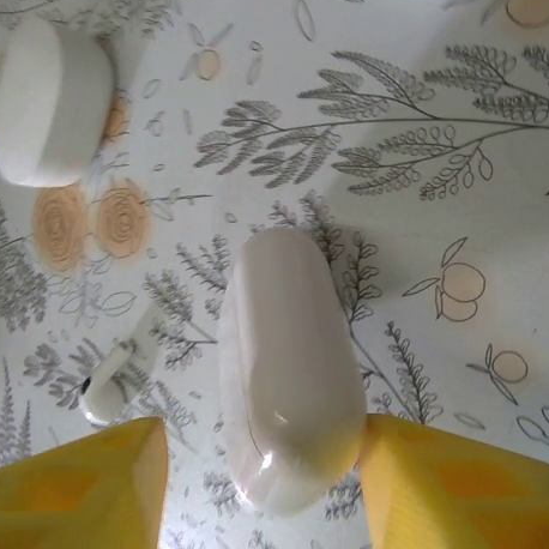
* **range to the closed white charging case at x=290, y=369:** 9 centimeters
